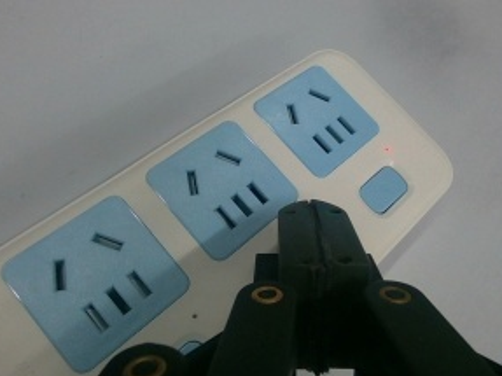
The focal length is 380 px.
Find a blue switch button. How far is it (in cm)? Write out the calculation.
Location: (383, 188)
Edges: (371, 177), (396, 202)
Size in pixels = √((396 − 371)² + (202 − 177)²) = 35 px
Physical size ≈ 1.2 cm
Depth = focal length × physical size ÷ size in pixels = 380 × 1.2 ÷ 35 = 13.0 cm
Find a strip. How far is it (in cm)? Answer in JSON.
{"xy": [182, 172], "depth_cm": 11.2}
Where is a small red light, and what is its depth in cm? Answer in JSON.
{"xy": [385, 149], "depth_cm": 13.3}
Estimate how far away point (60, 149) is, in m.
0.14
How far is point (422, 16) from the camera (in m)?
0.21
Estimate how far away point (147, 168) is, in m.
0.11
